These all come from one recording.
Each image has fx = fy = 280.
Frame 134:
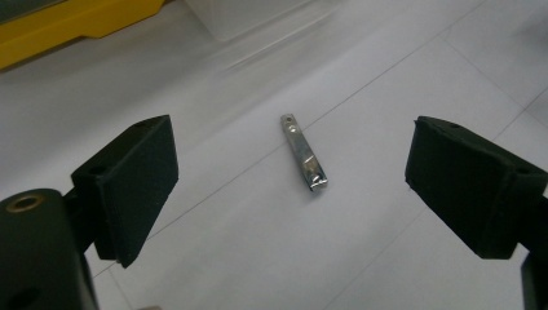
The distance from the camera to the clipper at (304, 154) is 18.6 centimetres.
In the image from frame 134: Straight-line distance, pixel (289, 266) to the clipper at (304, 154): 7.0 centimetres.
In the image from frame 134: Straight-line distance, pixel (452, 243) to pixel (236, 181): 14.5 centimetres.
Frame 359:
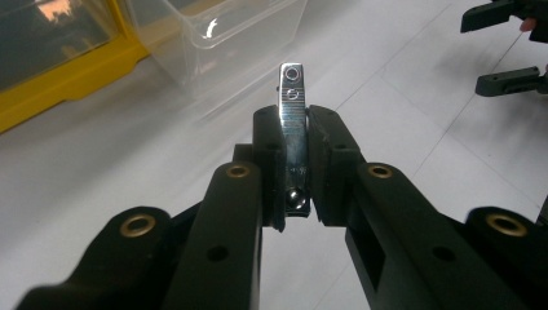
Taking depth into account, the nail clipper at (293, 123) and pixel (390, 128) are 19.4 centimetres apart.
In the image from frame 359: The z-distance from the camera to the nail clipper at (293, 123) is 11.0 centimetres.
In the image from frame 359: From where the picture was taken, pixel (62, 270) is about 17.8 centimetres away.
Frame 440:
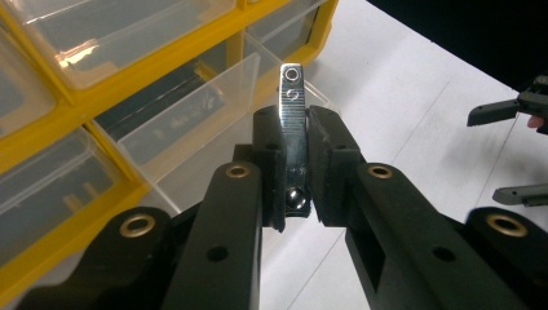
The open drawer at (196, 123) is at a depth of 21.5 centimetres.
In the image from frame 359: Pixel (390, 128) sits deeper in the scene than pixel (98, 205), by 7.5 centimetres.
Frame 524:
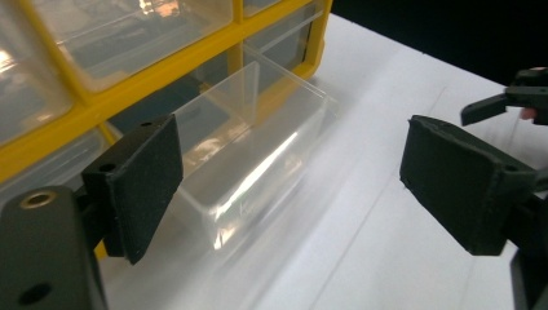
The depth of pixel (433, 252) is 24.5 centimetres.
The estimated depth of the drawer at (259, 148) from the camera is 29.2 centimetres.
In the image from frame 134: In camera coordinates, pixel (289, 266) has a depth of 16.4 centimetres.
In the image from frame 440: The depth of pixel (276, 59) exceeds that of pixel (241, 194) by 13.4 centimetres.
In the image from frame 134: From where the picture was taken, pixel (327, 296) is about 16.0 centimetres away.
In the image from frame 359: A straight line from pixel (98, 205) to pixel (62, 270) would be 4.4 centimetres long.
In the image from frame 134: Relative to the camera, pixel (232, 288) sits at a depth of 15.6 centimetres.
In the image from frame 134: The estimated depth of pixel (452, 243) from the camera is 17.9 centimetres.
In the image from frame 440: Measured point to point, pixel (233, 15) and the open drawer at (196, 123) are 8.1 centimetres apart.
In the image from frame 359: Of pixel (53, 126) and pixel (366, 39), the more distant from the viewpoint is pixel (366, 39).
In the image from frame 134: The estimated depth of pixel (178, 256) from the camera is 15.9 centimetres.
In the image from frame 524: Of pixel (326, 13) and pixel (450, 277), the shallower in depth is pixel (450, 277).
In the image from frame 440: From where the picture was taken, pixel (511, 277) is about 5.4 centimetres away.
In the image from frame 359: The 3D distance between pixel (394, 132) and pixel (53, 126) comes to 29.2 centimetres.
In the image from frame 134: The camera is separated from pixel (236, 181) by 17.9 centimetres.
